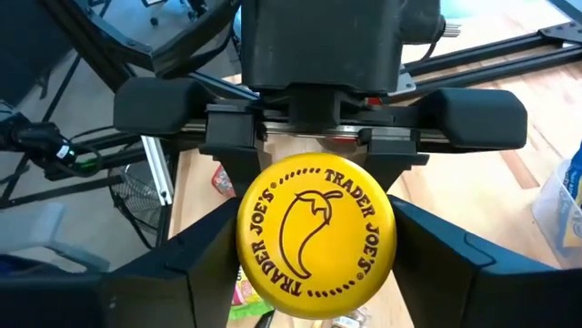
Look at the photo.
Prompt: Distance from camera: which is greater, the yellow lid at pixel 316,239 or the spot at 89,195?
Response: spot at 89,195

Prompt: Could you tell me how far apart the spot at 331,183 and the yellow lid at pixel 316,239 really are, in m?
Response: 0.017

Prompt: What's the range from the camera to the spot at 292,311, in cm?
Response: 8.2

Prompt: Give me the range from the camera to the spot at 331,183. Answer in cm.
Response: 8.8

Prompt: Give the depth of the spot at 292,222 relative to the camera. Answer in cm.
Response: 8.6

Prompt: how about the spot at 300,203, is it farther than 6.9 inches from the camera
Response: no

